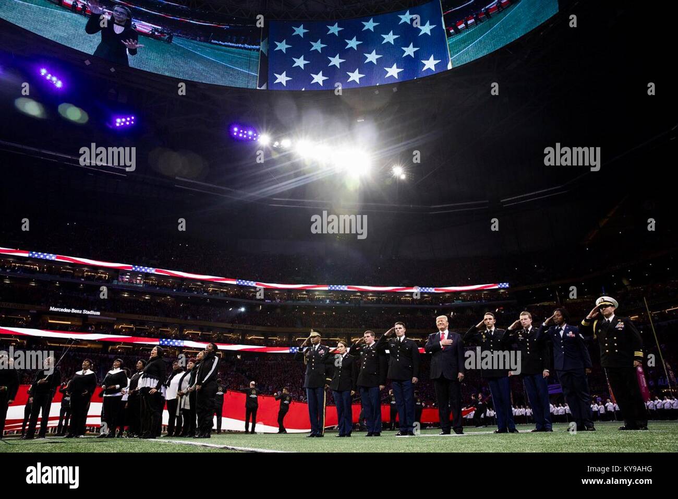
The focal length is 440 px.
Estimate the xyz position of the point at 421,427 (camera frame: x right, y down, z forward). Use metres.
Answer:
(3.85, 8.35, 20.50)

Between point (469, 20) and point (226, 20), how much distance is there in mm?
12456

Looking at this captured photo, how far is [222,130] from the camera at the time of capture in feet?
90.9

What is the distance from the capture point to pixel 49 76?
22422mm

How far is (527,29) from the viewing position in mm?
18797

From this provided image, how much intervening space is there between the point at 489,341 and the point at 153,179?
26902 millimetres

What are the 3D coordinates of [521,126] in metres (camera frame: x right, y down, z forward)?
(11.67, -7.88, 27.92)

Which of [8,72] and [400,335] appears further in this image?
[8,72]

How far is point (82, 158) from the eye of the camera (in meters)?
25.2

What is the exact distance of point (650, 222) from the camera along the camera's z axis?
2831 cm

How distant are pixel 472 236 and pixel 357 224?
996cm

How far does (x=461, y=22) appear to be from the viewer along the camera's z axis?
2102cm

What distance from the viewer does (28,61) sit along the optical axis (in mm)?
21078

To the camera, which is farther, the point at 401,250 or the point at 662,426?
the point at 401,250

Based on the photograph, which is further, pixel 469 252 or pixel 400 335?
pixel 469 252

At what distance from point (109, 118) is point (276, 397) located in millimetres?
19885

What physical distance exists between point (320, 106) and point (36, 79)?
49.4ft

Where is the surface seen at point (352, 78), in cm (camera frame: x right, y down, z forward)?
(70, -866, 2217)

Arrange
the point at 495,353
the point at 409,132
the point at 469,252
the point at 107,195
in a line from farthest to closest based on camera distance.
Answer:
the point at 469,252, the point at 107,195, the point at 409,132, the point at 495,353

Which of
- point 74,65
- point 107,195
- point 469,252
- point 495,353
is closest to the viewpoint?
point 495,353

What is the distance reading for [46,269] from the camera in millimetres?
28422

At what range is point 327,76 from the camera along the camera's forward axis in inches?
882

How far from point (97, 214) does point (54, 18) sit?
1724cm
